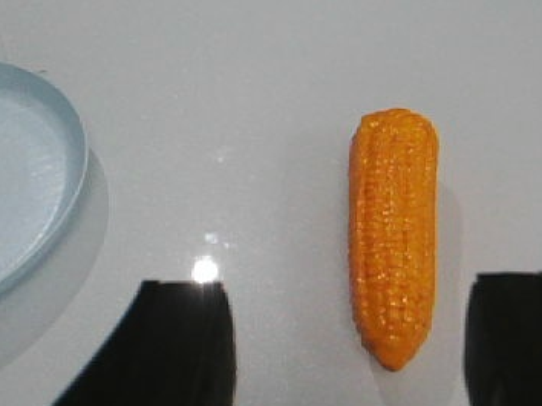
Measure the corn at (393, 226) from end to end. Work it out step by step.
Actual span ≈ 13.0 cm
Edge pixels: (393, 109), (393, 369)
Span in pixels = 369 − 109 = 260 px
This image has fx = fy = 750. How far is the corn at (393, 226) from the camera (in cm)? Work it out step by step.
Distance = focal length × actual span ÷ span in pixels = 750 × 13.0 ÷ 260 = 37.5 cm
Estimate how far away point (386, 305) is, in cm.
33.0
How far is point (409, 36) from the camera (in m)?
0.489
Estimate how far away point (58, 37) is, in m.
0.506
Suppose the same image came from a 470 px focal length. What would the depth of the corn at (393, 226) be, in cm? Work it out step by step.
Distance = focal length × actual span ÷ span in pixels = 470 × 13.0 ÷ 260 = 23.5 cm
